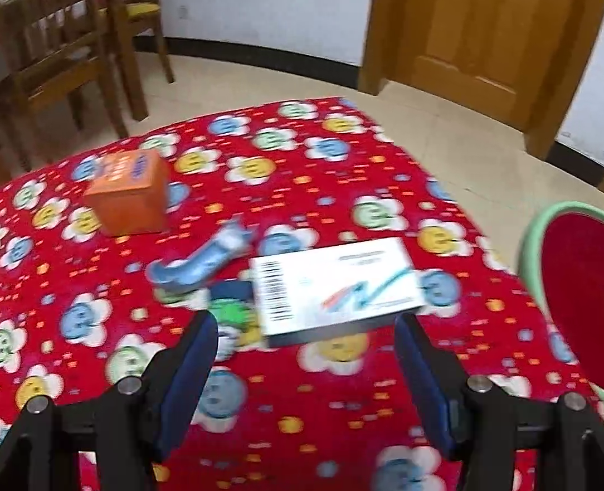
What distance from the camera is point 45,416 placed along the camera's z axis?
57mm

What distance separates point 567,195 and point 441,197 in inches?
54.06

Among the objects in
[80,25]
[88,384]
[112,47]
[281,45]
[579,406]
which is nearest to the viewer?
[579,406]

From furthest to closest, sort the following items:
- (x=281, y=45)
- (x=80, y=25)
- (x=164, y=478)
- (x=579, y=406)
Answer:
(x=281, y=45), (x=80, y=25), (x=164, y=478), (x=579, y=406)

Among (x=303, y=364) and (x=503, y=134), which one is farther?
(x=503, y=134)

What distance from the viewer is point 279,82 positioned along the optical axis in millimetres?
1560

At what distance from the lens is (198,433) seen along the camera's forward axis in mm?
149

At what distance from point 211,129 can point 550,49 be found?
64.71 inches

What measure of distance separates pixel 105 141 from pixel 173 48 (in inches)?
38.19

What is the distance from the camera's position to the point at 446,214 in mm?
249

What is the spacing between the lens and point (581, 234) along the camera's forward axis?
31.8 cm

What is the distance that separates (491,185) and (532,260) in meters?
1.057

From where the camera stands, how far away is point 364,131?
1.048ft

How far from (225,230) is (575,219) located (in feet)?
1.256

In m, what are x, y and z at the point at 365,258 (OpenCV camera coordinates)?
(0.036, 0.008, 0.194)

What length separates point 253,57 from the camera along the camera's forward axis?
1.636 m

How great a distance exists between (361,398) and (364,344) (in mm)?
31

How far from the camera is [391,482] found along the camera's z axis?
13.5 cm

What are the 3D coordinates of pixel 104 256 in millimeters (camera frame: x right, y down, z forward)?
(-140, 9, 215)

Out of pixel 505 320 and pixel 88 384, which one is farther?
pixel 505 320

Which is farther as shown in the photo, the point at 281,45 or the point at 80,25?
the point at 281,45

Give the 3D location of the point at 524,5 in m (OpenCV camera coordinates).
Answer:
(0.988, -1.057, 0.999)

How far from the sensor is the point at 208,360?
0.336 feet
